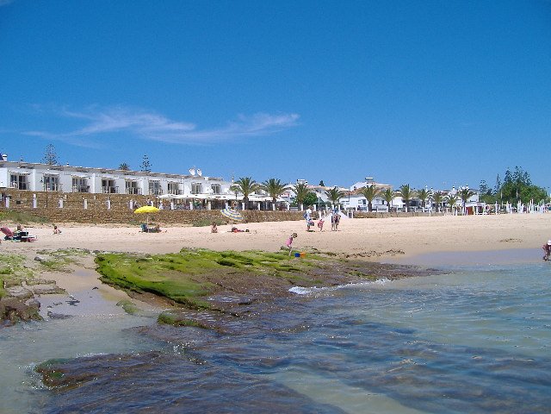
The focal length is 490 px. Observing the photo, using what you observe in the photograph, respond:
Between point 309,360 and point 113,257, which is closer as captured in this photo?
point 309,360

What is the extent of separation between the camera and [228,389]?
4.90m

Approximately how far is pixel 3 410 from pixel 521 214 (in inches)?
2657

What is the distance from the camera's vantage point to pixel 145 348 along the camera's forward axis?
6.23 m

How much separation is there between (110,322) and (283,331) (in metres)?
2.74

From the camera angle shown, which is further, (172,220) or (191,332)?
(172,220)

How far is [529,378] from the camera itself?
5297mm

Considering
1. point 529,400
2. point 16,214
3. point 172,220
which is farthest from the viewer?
point 172,220

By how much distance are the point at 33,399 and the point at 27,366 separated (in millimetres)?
1051

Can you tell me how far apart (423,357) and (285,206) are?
223 ft

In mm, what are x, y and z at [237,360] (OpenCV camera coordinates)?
(-461, 1837, 5895)

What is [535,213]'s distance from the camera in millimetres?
67062

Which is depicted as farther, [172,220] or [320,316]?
[172,220]

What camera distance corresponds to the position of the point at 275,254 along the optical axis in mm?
14586

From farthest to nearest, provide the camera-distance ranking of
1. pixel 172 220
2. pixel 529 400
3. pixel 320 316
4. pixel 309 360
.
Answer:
1. pixel 172 220
2. pixel 320 316
3. pixel 309 360
4. pixel 529 400

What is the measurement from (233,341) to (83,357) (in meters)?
1.94

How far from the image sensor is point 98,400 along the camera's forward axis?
4.57m

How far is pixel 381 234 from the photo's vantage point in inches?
1112

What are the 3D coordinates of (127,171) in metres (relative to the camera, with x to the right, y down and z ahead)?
(-16.41, -3.97, 54.50)

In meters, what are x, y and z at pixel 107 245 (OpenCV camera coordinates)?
(-7.05, 1.60, 20.53)

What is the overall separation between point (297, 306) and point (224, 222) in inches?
1352

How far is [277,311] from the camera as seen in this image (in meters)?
8.70

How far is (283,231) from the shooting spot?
3055 centimetres
